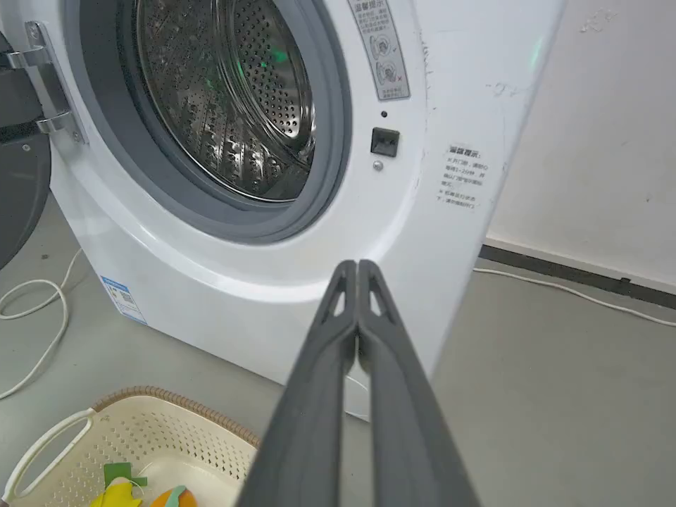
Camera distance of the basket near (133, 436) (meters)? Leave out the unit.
0.490
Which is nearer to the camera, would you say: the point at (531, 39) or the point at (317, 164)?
point at (531, 39)
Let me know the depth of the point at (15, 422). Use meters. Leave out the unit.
0.577
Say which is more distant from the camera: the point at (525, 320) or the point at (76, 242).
point at (76, 242)
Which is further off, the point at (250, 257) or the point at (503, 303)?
point at (503, 303)
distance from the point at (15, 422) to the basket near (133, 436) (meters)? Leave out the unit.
0.274
